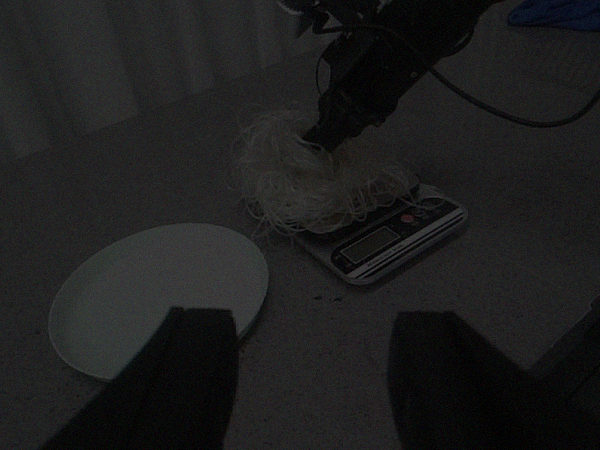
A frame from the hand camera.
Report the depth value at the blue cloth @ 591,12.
91.2 cm

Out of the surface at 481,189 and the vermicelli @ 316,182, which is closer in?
The vermicelli @ 316,182

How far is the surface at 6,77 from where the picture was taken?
69.1 cm

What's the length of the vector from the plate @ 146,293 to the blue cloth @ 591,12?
85.5 cm

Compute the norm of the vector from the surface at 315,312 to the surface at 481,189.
24.1 cm

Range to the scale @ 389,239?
49.4 cm

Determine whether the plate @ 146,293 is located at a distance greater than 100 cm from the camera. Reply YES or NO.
NO

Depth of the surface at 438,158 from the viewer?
63.7 cm

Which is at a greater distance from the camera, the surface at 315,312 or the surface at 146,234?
The surface at 146,234

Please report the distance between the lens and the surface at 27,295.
52.2 cm

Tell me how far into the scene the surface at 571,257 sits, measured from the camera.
48.2 cm

